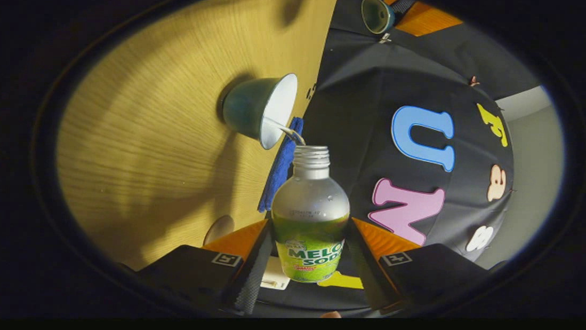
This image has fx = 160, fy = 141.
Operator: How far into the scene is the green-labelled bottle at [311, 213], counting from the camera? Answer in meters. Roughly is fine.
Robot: Roughly 0.11 m from the viewpoint.
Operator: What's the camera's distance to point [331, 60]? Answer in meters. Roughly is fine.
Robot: The camera is 0.57 m from point [331, 60].
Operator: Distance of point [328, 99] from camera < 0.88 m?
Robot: Yes
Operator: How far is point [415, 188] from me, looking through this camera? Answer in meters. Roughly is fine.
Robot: About 0.43 m from the camera.
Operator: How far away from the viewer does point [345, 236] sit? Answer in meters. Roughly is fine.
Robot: Its depth is about 0.12 m.
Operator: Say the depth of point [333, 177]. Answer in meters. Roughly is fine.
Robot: Roughly 0.52 m.
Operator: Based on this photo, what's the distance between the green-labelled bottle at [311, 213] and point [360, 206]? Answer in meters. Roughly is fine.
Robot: approx 0.44 m
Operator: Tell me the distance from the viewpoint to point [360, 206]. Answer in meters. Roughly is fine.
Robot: The depth is 0.47 m.
